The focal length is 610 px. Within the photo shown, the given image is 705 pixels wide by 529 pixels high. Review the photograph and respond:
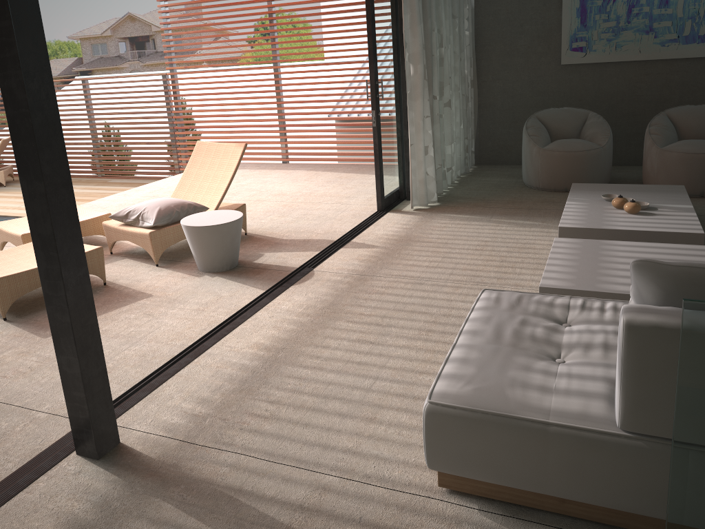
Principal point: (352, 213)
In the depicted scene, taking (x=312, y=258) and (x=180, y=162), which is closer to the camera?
(x=312, y=258)

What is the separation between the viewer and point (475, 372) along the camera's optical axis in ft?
7.09

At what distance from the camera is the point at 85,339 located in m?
2.37

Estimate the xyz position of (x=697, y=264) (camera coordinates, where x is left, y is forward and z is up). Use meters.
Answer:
(-1.01, 1.77, -0.15)

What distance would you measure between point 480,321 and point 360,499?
2.79 feet

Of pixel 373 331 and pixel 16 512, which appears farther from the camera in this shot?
pixel 373 331

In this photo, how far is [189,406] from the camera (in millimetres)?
2802

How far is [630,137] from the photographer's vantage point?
724 cm

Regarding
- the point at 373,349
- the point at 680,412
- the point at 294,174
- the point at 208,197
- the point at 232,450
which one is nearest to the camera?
the point at 680,412

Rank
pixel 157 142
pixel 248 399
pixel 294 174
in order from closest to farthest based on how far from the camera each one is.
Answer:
pixel 248 399 → pixel 294 174 → pixel 157 142

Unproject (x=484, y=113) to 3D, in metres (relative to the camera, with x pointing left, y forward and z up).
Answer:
(-1.70, 7.84, 1.29)

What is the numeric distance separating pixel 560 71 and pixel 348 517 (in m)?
6.48

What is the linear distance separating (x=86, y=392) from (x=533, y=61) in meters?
6.54

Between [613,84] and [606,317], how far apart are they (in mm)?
5448

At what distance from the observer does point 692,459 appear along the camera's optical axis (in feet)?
4.37

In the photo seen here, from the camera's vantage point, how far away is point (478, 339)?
2.39 metres

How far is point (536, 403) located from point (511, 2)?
639cm

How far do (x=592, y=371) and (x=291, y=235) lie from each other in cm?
364

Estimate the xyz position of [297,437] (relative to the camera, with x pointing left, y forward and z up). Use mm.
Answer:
(229, 2519, -925)

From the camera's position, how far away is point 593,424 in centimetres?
186

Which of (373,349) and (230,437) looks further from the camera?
(373,349)

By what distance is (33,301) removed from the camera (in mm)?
4289

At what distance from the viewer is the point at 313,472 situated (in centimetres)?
230
